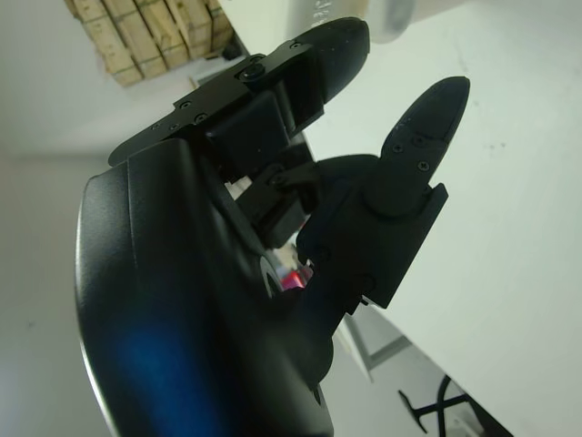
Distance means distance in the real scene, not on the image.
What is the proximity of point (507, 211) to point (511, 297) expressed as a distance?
0.397 ft

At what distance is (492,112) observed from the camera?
8.85 inches

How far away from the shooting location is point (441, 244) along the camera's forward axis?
1.252 ft

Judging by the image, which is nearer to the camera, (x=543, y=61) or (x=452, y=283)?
(x=543, y=61)

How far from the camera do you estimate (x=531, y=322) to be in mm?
299

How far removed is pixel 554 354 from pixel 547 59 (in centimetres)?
30.7

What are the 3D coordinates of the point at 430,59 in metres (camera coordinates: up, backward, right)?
(0.141, -0.251, 0.137)

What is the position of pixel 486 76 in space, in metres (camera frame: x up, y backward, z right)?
(0.108, -0.215, 0.163)

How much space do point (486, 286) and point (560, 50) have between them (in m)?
0.276

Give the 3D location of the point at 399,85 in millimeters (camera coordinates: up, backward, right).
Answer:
(141, -301, 129)

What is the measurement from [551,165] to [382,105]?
190 millimetres

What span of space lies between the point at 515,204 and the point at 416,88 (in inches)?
5.81

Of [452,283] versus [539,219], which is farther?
[452,283]

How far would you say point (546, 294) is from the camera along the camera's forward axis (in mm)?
263

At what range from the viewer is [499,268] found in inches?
11.95

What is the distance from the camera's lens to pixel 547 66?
17.7 centimetres

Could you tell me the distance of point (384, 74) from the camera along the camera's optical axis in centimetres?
31.3

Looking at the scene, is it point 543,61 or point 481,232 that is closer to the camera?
point 543,61

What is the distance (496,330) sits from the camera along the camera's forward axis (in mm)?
364

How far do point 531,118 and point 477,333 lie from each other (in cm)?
34.9

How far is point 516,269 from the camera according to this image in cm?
28.3

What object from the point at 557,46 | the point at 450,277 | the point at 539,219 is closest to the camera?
the point at 557,46

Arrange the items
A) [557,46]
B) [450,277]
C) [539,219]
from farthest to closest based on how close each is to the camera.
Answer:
[450,277]
[539,219]
[557,46]
